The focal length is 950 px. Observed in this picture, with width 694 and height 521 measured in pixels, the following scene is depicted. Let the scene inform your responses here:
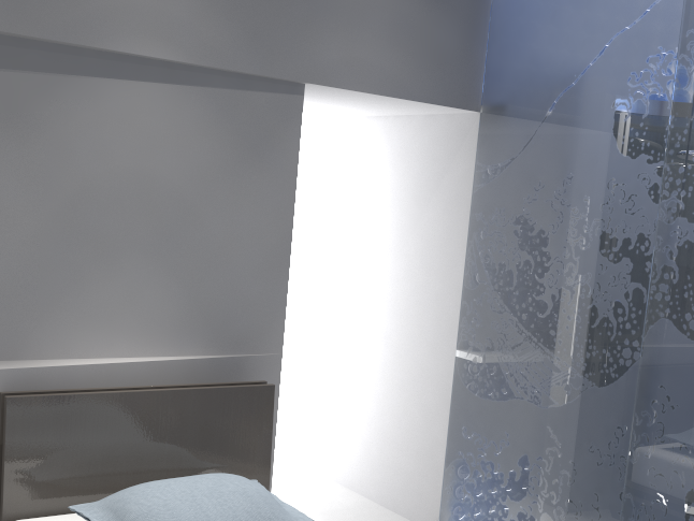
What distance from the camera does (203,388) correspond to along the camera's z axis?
137 inches

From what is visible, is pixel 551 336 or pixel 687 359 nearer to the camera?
pixel 687 359

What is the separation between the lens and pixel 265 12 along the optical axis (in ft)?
12.0

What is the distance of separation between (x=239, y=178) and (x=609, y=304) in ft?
5.00

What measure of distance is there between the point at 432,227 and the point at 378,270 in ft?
1.52

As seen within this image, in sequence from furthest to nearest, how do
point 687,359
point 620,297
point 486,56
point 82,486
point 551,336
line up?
point 486,56 → point 551,336 → point 620,297 → point 687,359 → point 82,486

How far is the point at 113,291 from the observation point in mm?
3456

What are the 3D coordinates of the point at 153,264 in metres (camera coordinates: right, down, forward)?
(-0.73, 0.02, 3.54)

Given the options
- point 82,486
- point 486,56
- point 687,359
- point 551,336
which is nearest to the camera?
point 82,486

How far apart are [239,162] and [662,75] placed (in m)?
1.62

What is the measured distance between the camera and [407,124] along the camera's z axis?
4.83 metres

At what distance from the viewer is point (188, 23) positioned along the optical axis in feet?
11.4

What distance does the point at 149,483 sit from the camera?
305 cm

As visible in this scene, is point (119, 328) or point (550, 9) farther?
point (550, 9)

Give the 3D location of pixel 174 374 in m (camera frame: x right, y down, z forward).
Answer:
(-0.65, 0.43, 3.57)

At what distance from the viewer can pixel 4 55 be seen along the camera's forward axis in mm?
3152

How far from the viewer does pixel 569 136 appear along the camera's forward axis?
3.95 meters

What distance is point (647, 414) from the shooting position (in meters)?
3.56

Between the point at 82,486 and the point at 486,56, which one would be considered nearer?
the point at 82,486

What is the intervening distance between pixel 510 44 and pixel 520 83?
7.5 inches

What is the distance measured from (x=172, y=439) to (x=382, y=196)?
6.64 ft

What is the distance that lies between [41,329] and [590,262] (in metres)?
2.12

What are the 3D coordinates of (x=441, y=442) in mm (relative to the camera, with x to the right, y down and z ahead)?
(448, 867, 4541)
